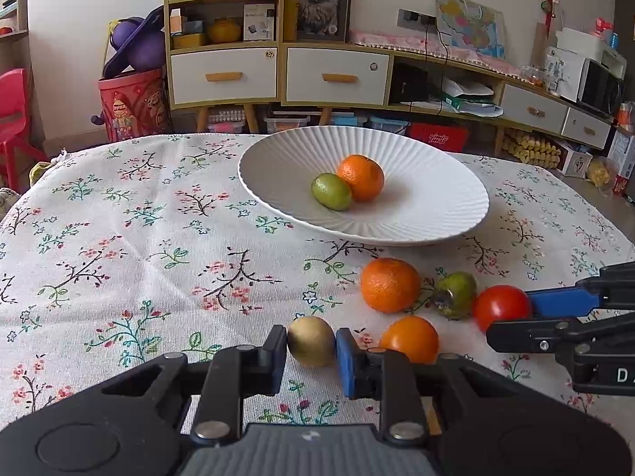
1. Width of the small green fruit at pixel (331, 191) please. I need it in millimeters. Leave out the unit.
26
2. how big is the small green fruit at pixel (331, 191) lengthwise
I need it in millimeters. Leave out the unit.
37
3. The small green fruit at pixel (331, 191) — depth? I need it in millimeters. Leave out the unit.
265
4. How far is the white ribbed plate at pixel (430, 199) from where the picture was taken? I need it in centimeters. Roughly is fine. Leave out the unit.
28
